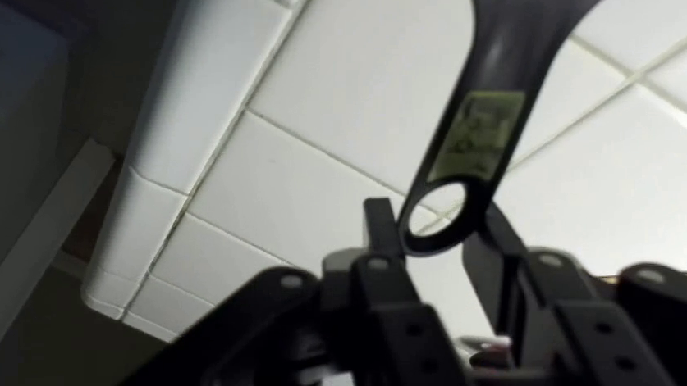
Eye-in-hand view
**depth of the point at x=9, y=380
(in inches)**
Estimated at 79.0 in.

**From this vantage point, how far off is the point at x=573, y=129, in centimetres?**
Close to 22.6 cm.

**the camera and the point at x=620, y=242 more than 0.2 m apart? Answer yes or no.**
Yes

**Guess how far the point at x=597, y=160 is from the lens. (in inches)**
I'd estimate 9.3 in.

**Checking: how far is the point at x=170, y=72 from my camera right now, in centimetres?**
Roughly 25.8 cm.

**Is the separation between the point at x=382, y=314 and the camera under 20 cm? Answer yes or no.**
Yes

